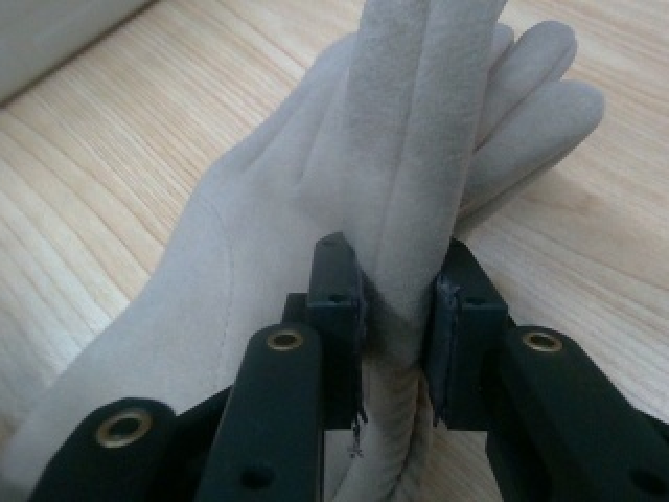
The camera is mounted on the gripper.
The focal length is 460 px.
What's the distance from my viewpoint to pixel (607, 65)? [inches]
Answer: 6.3 inches.
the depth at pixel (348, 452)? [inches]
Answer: 3.6 inches.
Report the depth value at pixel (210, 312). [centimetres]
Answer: 11.4 centimetres.
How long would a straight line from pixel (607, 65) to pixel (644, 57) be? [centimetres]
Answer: 1.4 centimetres.
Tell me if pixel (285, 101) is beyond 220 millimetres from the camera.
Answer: No.
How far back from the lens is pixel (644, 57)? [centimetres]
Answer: 16.1 centimetres.
